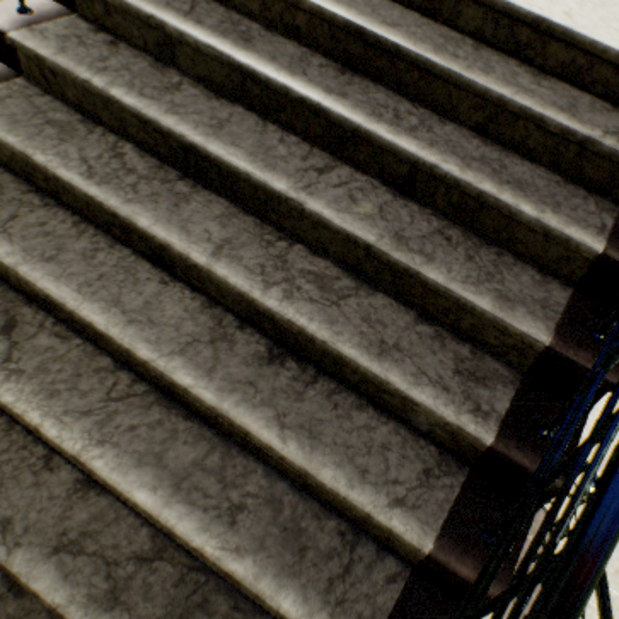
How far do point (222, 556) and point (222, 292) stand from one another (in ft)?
2.65

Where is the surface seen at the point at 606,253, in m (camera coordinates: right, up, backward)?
(0.91, 0.17, -1.55)

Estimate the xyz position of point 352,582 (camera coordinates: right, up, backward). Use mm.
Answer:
(131, -779, -1573)

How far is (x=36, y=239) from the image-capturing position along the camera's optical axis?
204 cm

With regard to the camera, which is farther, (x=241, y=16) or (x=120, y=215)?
(x=241, y=16)

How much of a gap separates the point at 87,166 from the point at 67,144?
148mm

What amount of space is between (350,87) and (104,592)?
1.80 m

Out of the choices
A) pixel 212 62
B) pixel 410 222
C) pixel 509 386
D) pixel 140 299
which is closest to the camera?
pixel 509 386

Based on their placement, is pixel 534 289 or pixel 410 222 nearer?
pixel 534 289

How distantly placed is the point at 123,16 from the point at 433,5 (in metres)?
1.21

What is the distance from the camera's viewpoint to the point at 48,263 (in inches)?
78.0

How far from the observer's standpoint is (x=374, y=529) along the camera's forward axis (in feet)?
5.32

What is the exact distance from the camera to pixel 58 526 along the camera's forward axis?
179 cm

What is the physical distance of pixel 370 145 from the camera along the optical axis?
1875mm

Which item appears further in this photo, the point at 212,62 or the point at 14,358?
the point at 212,62

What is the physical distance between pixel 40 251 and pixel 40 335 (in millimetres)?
284

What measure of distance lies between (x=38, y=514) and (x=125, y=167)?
3.84 feet

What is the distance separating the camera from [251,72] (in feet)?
6.46

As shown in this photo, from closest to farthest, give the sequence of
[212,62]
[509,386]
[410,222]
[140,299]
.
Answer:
[509,386] < [410,222] < [140,299] < [212,62]

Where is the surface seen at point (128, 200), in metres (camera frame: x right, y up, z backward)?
(-0.60, 0.37, -1.97)

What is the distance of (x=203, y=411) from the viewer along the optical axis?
1.82 metres

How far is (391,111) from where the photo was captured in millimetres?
1909

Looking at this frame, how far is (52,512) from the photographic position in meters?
1.81
